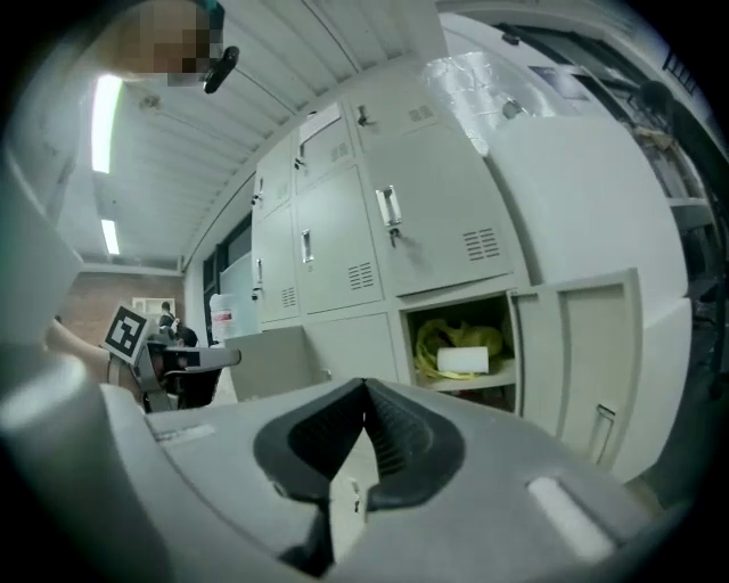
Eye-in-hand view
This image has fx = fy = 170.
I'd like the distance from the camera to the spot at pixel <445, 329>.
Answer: 23.2 in.
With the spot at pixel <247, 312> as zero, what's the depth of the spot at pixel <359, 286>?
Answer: -65.9 in.
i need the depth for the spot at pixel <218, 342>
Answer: 52.8 in.
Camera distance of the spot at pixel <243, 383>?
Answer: 13.2 in.
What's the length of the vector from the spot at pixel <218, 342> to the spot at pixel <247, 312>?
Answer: 32.6 in.
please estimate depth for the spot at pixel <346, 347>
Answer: 18.0 in.
